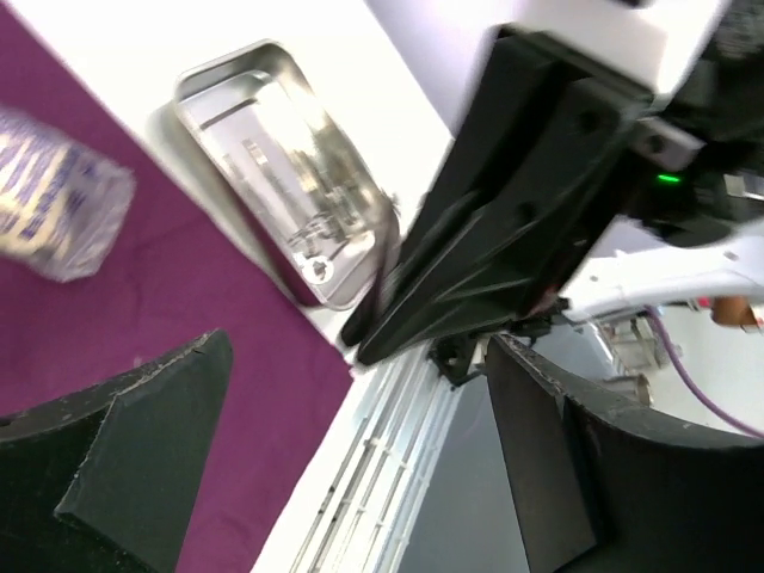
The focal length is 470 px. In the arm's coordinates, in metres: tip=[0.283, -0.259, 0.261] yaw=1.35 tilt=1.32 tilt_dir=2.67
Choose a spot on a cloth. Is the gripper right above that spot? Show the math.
Cloth: pixel (173, 281)
Where the gripper would land: (109, 399)
Gap right in the picture ≈ 0.029 m
Gap up in the picture ≈ 0.094 m
Picture right, in the arm's axes = (cos(yaw), sin(yaw)) = (cos(1.35), sin(1.35)) = (0.219, 0.976)
Picture up, in the arm's axes = (-sin(yaw), cos(yaw)) = (-0.976, 0.219)
Move = gap right * picture right + gap up * picture up = 0.029 * (0.219, 0.976) + 0.094 * (-0.976, 0.219) = (-0.085, 0.049) m
Goal = tip + move = (0.283, -0.259) + (-0.085, 0.049) = (0.198, -0.210) m
Distance to move = sqrt((-0.085)^2 + 0.049^2) = 0.098 m
Lined up (within 0.02 m)? 0.098 >= 0.02, so no
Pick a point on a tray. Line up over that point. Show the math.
Tray: pixel (247, 106)
Where the gripper would land: (109, 399)
Gap right in the picture ≈ 0.071 m
Gap up in the picture ≈ 0.286 m
Picture right, in the arm's axes = (cos(yaw), sin(yaw)) = (cos(1.35), sin(1.35)) = (0.219, 0.976)
Picture up, in the arm's axes = (-sin(yaw), cos(yaw)) = (-0.976, 0.219)
Move = gap right * picture right + gap up * picture up = 0.071 * (0.219, 0.976) + 0.286 * (-0.976, 0.219) = (-0.264, 0.132) m
Goal = tip + move = (0.283, -0.259) + (-0.264, 0.132) = (0.019, -0.127) m
Distance to move = sqrt((-0.264)^2 + 0.132^2) = 0.295 m
Lined up before moving (within 0.02 m)? 0.295 >= 0.02, so no
